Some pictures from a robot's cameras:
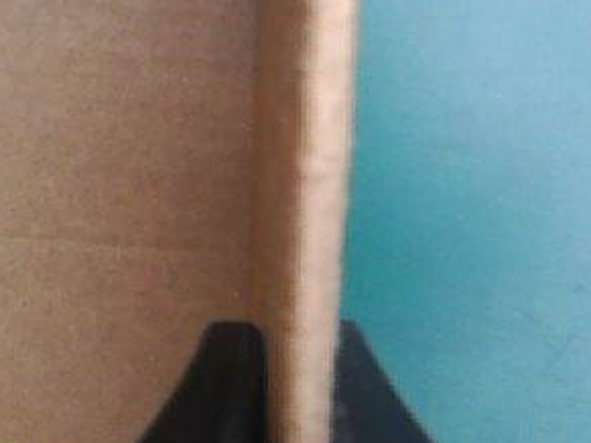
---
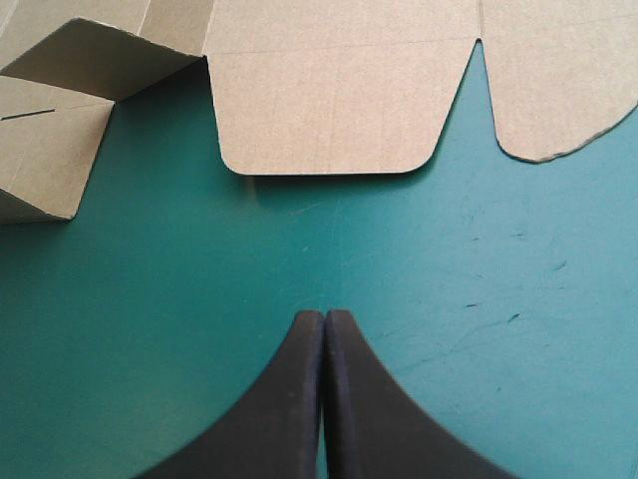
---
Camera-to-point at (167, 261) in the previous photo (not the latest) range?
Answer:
around 179 mm
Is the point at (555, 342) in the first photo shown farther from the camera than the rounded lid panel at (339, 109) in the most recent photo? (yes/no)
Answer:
no
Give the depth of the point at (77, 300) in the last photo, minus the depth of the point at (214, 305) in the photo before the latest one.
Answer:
131 mm
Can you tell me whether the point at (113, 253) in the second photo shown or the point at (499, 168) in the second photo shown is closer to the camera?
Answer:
the point at (499, 168) in the second photo shown
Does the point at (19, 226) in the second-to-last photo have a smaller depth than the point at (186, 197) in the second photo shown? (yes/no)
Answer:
yes
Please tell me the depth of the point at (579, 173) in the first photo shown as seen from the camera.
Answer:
around 189 mm
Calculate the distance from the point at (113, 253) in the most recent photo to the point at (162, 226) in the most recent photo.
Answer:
around 37 mm
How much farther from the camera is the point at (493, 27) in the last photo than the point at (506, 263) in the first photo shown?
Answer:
114 mm
